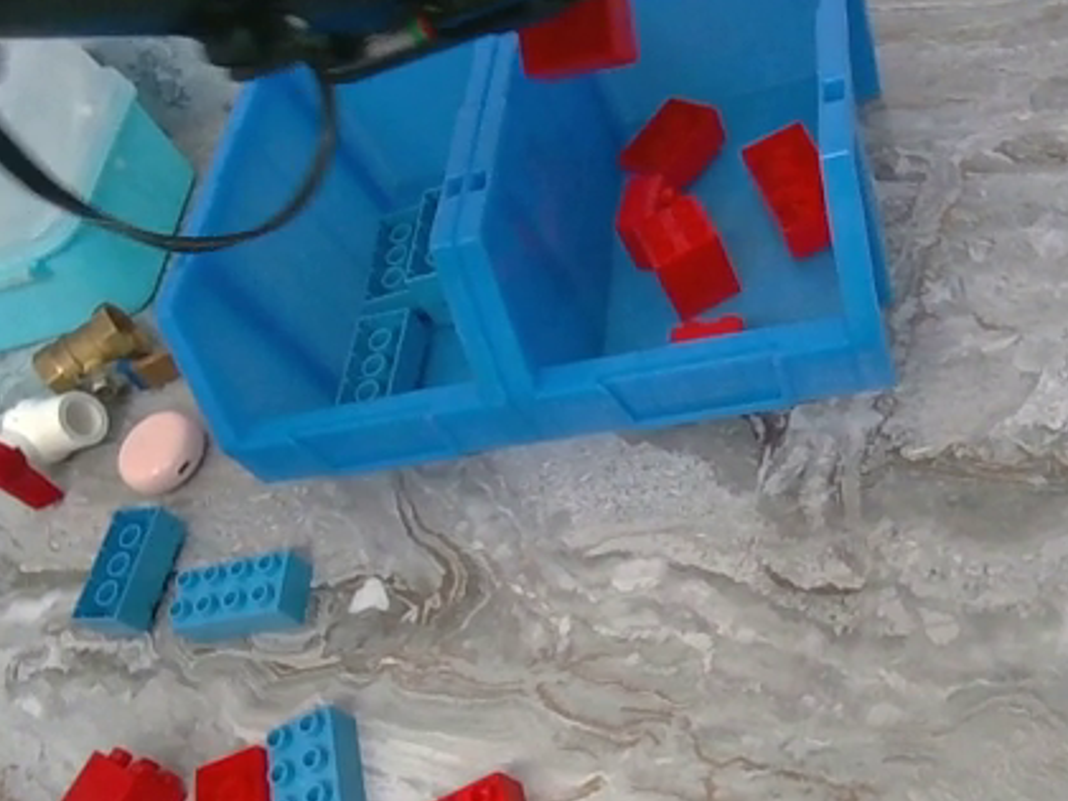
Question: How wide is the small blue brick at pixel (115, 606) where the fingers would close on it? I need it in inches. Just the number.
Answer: 1.5

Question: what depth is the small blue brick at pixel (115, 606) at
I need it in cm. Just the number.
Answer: 48.9

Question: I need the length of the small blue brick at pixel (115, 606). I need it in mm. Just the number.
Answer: 67

